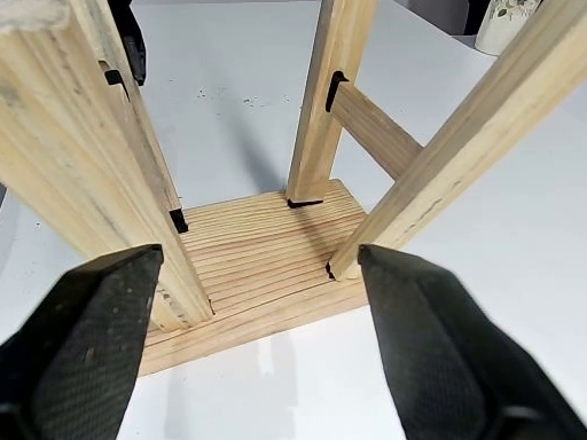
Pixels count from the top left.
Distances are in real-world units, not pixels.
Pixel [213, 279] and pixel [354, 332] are 11.8 cm apart.
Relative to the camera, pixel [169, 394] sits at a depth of 22.5 cm.
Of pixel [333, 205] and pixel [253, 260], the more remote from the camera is pixel [333, 205].
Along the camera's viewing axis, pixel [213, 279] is 26.9 cm out.
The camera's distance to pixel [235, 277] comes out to 27.2 cm.
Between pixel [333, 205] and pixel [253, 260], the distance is 10.5 cm.
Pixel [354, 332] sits 26.9 cm from the camera.
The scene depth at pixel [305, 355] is 25.3 cm.
